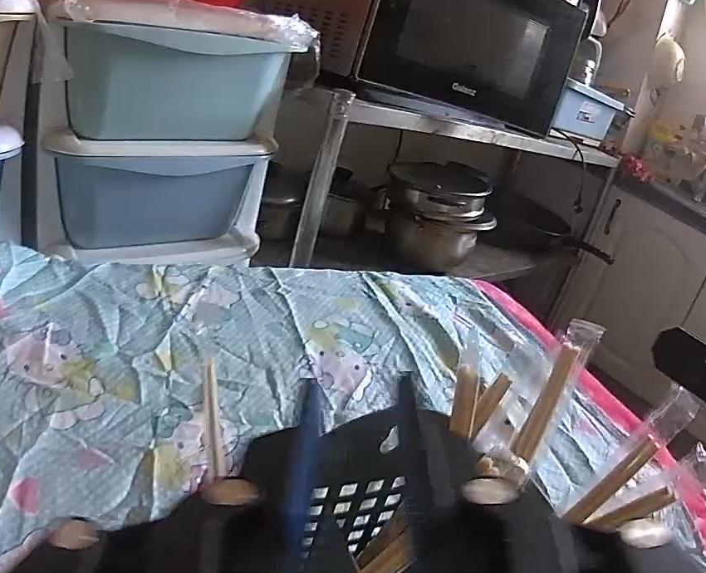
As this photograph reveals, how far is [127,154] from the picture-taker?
559 millimetres

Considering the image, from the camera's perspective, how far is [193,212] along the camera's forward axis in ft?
2.251

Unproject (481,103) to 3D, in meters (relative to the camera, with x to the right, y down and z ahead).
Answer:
(0.214, -0.303, 0.796)

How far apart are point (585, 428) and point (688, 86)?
1.792 m

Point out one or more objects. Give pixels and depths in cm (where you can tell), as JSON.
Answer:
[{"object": "microwave", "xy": [468, 37], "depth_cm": 73.0}, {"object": "dark perforated utensil holder", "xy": [351, 515], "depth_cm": 25.1}, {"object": "lone chopstick", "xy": [212, 419]}]

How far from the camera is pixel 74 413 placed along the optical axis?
1.144 ft

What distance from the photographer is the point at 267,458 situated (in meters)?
0.089

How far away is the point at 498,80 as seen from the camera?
78.3cm

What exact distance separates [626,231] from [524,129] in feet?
2.825

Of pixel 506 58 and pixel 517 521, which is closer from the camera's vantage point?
pixel 517 521

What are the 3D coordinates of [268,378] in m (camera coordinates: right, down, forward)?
(-0.076, 0.083, 0.456)

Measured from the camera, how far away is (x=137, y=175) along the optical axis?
1.950ft

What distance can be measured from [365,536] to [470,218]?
0.871m

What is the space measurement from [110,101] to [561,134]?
3.775 feet

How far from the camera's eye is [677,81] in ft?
5.078

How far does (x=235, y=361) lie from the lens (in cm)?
46.4

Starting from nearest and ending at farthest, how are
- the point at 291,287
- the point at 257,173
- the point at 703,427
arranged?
the point at 291,287
the point at 257,173
the point at 703,427
